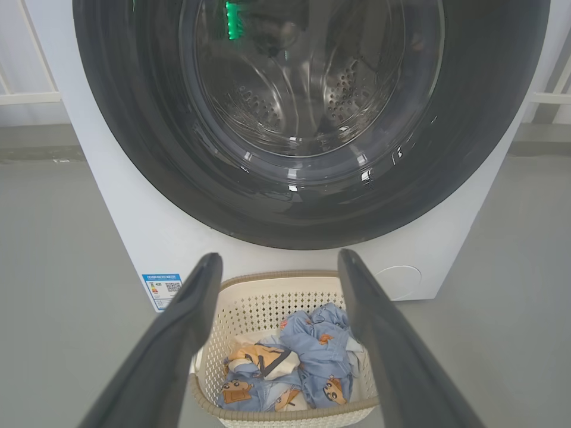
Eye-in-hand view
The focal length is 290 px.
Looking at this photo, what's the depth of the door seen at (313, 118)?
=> 413 millimetres
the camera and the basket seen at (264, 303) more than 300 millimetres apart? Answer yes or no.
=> Yes
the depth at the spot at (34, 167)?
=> 1085 millimetres
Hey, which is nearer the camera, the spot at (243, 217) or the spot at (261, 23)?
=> The spot at (261, 23)
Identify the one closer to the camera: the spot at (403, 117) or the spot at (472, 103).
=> The spot at (472, 103)
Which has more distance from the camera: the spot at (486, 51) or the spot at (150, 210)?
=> The spot at (150, 210)
